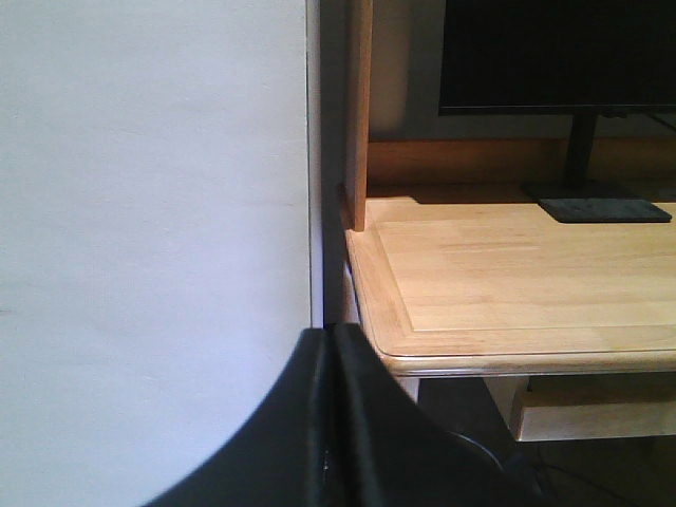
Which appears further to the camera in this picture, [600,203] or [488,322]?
[600,203]

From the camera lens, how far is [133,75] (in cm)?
66.3

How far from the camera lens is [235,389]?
85.0 centimetres

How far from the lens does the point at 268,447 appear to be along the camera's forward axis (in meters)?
0.072

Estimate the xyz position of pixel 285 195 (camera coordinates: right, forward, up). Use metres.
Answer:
(-0.057, 0.730, 0.048)

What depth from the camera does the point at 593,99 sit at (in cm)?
79.8

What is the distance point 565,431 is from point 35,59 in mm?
737

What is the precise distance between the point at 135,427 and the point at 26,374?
18.8cm

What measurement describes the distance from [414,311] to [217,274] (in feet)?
1.099

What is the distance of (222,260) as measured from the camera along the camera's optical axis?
76.5 cm

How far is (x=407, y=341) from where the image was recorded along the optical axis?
0.504 meters

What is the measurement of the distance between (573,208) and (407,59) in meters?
0.378

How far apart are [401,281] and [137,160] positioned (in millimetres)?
384

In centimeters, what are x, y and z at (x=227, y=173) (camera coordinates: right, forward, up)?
(-13.5, 71.6, 7.8)

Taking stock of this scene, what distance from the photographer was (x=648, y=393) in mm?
528

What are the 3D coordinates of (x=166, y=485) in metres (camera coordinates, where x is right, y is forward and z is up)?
(-0.279, 0.919, -0.443)

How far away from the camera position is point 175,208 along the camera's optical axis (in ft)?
2.402

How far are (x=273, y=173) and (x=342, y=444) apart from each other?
2.076 feet

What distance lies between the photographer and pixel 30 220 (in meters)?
0.731

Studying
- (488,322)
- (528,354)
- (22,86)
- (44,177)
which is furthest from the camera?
(44,177)

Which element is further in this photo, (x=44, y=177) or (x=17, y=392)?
(x=17, y=392)

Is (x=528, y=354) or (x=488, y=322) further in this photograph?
(x=488, y=322)

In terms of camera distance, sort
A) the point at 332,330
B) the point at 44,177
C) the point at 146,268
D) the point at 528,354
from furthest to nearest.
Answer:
1. the point at 146,268
2. the point at 44,177
3. the point at 528,354
4. the point at 332,330
